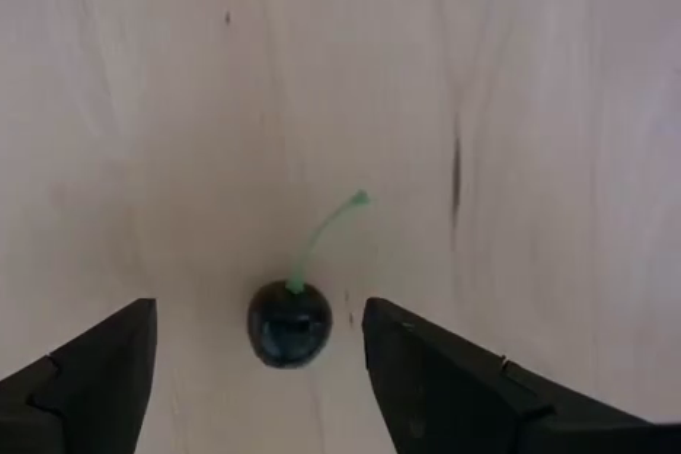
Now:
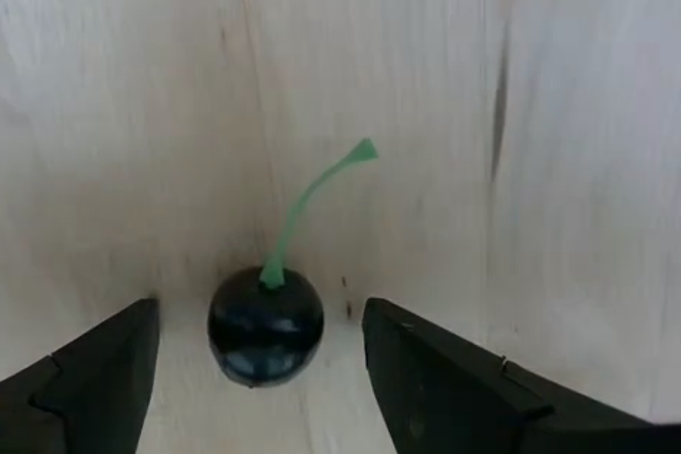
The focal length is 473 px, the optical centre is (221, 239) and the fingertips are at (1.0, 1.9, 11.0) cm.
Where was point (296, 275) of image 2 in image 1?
[312, 287]
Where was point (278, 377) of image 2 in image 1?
[298, 360]
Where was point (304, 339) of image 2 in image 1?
[319, 330]
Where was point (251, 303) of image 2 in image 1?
[279, 303]
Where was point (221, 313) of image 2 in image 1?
[257, 312]
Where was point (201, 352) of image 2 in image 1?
[240, 341]
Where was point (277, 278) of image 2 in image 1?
[298, 287]
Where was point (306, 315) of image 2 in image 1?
[320, 312]
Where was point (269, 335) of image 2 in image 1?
[294, 325]
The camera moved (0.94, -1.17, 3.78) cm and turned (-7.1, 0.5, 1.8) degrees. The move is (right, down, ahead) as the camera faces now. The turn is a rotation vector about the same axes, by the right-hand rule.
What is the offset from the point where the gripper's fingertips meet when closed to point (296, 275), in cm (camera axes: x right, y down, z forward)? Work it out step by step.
Match in image 1: (312, 287)
Lens distortion: small
Without the rotation = (312, 287) rotated by (7.1, -0.5, -1.8) degrees = (308, 225)
Disparity in y = 225 - 275 = -50 px
Pixels from centre = 225 - 239 = -14 px
Depth = (focal length * move down - pixels from centre * move ahead) / disparity = (473 * (-1.17) - (-14) * 3.78) / (-50) = (-553.41 - (-52.92)) / (-50) = -500.49 / (-50) = 10.0 cm
Right of the camera = (x - centre x) * depth / focal length = (296 - 221) * 10.0 / 473 = 1.6 cm
Down from the camera = (y - centre y) * depth / focal length = (275 - 239) * 10.0 / 473 = 0.8 cm
Offset = (right, down, depth) - fingertips = (1.6, 0.8, 10.0) - (1.0, 1.9, 11.0) = (0.6, -1.1, -1.0) cm
Between the fingers? maybe
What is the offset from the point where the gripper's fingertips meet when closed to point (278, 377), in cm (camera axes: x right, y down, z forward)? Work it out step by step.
Match in image 1: (298, 360)
Lens distortion: small
Without the rotation = (298, 360) rotated by (7.1, -0.5, -1.8) degrees = (295, 297)
Disparity in y = 297 - 377 = -80 px
Pixels from centre = 297 - 239 = 58 px
Depth = (focal length * move down - pixels from centre * move ahead) / disparity = (473 * (-1.17) - 58 * 3.78) / (-80) = (-553.41 - 219.24) / (-80) = -772.65 / (-80) = 9.7 cm
Right of the camera = (x - centre x) * depth / focal length = (278 - 221) * 9.7 / 473 = 1.2 cm
Down from the camera = (y - centre y) * depth / focal length = (377 - 239) * 9.7 / 473 = 2.8 cm
Offset = (right, down, depth) - fingertips = (1.2, 2.8, 9.7) - (1.0, 1.9, 11.0) = (0.2, 0.9, -1.3) cm
Between the fingers? yes
